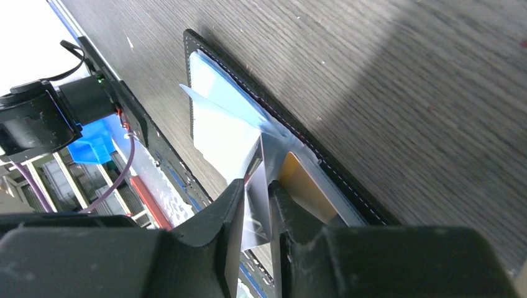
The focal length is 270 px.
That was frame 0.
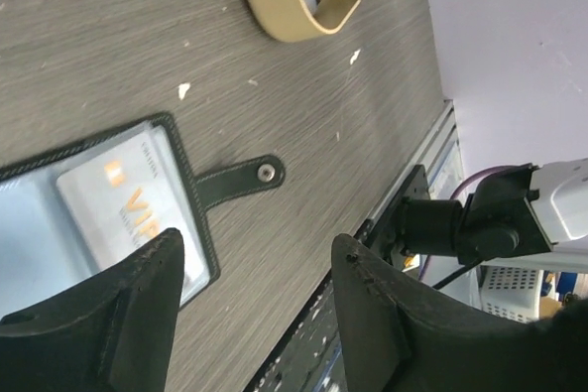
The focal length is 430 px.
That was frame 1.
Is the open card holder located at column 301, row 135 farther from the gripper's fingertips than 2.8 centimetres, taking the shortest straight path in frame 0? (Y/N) Y
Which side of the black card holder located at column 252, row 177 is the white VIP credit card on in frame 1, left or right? left
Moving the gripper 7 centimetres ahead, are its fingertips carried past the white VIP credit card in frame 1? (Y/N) Y
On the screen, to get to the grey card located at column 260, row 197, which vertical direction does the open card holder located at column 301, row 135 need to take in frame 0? down
